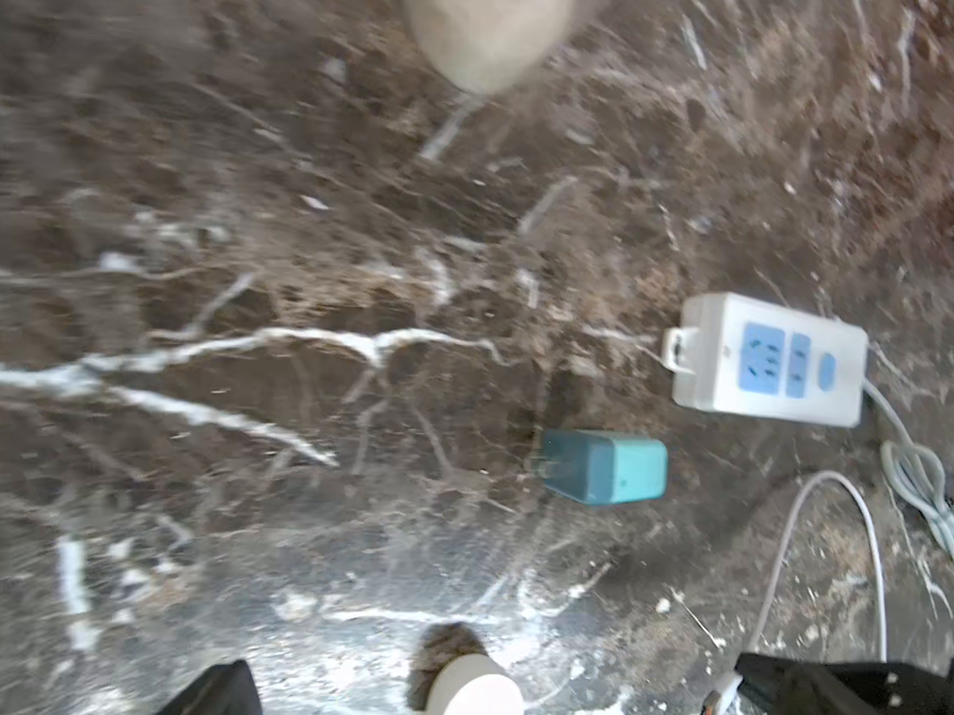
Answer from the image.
> For my lab report, what is the width of the teal charger plug (cm)? Format: JSON
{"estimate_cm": 3}
> Please, the length of the teal charger plug (cm)? Format: JSON
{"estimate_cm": 6}
> what's the real distance the teal charger plug at pixel (x=595, y=465) to the white power strip at pixel (x=759, y=359)
(in cm) Format: JSON
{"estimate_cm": 12}
